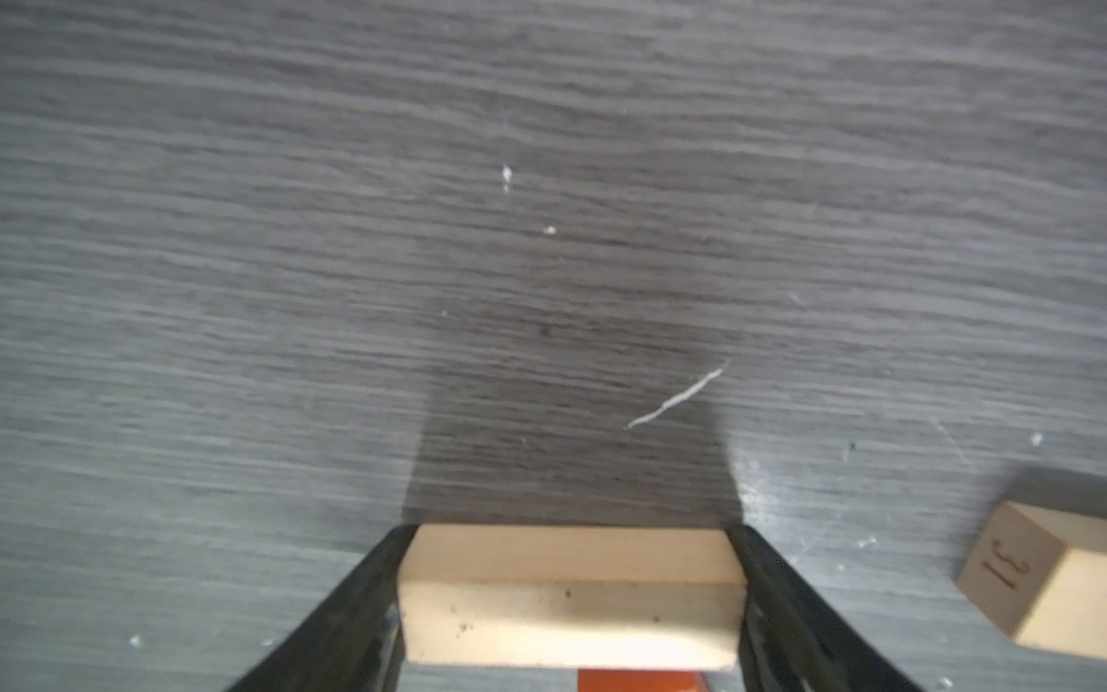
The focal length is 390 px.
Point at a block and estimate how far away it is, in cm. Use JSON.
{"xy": [539, 597], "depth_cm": 7.9}
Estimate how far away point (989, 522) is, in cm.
9.3
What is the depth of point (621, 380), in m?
0.086
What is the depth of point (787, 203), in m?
0.076
